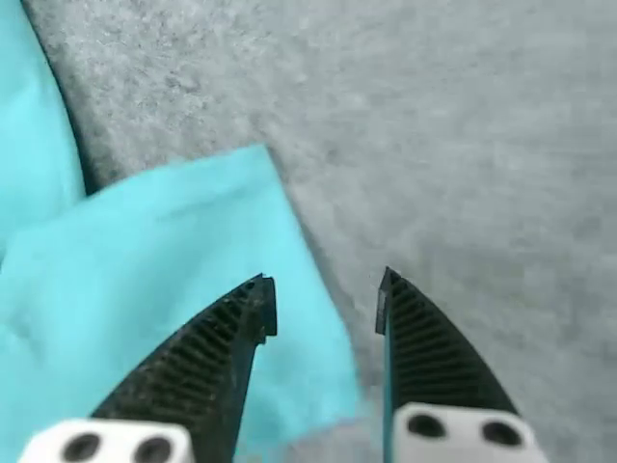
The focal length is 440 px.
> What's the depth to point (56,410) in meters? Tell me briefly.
0.205 m or so.
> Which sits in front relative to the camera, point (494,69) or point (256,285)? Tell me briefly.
Point (256,285) is closer.
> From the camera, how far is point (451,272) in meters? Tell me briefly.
0.200 m.
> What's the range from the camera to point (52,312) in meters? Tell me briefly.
It's 0.202 m away.
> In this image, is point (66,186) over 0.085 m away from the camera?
Yes
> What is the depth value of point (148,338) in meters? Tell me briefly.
The camera is 0.203 m from point (148,338).
